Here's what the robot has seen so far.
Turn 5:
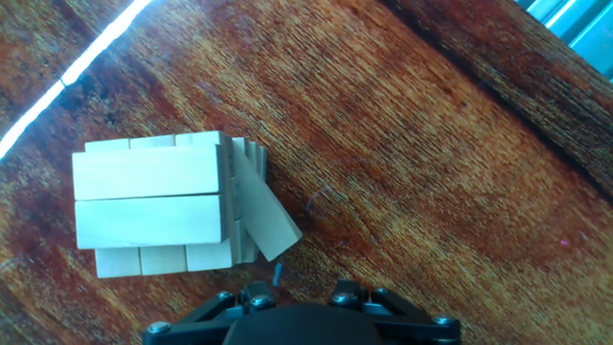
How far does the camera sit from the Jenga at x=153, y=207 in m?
0.227
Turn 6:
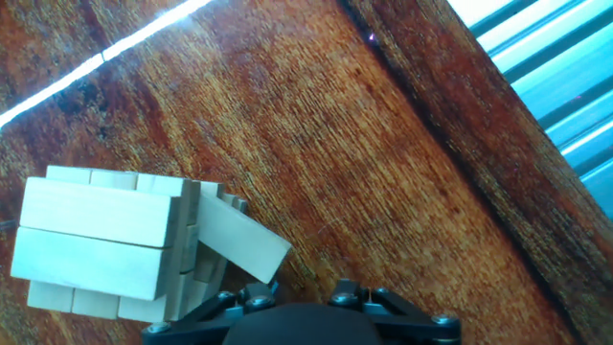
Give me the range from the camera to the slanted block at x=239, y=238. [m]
0.254
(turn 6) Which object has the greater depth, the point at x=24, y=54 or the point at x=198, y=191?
point at x=24, y=54
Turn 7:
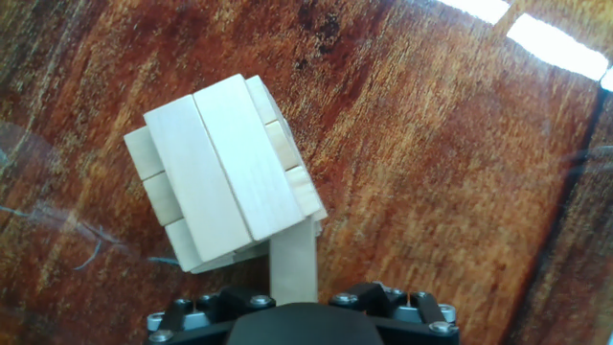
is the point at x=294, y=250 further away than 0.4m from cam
No
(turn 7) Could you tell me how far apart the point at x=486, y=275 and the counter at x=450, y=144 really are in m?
0.091
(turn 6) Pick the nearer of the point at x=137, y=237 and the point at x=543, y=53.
point at x=137, y=237
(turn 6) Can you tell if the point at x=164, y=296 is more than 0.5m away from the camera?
No
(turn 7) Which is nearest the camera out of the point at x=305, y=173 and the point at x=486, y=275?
point at x=305, y=173
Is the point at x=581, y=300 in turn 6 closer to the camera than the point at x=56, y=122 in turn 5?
Yes
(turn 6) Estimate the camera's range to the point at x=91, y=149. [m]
0.326
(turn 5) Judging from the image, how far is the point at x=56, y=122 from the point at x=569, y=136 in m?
0.381
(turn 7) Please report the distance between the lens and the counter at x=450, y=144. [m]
0.299
